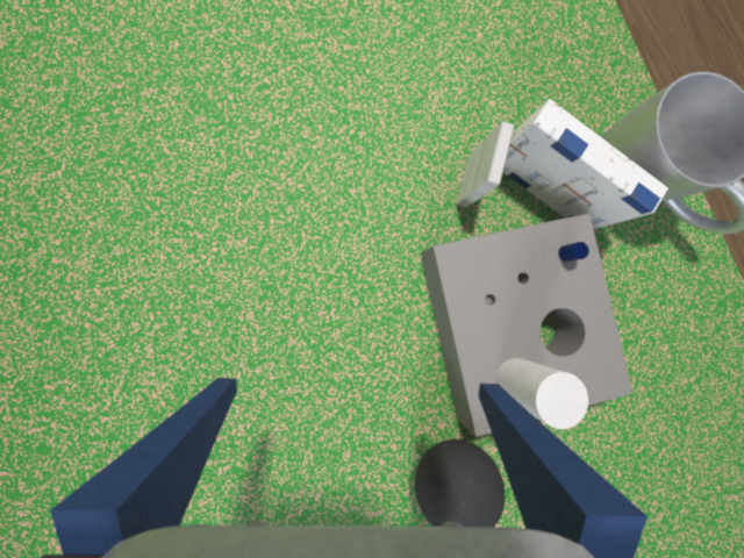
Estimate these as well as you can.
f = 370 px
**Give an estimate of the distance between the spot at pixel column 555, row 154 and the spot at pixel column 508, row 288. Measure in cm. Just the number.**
9

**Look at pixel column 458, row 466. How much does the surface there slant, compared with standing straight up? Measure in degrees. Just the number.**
39

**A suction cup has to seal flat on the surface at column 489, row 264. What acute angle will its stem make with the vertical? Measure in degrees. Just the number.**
0

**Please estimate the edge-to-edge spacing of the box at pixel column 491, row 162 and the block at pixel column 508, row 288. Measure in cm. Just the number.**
3

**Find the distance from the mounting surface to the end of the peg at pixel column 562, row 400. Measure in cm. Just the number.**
5

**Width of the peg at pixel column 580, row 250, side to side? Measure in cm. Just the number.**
1

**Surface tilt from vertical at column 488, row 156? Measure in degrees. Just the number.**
1

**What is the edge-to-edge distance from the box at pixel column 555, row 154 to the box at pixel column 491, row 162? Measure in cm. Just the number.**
1

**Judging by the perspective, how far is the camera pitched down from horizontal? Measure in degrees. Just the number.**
83

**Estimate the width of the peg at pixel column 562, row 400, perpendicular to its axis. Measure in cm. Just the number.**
3

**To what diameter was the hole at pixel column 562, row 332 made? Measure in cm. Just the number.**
3

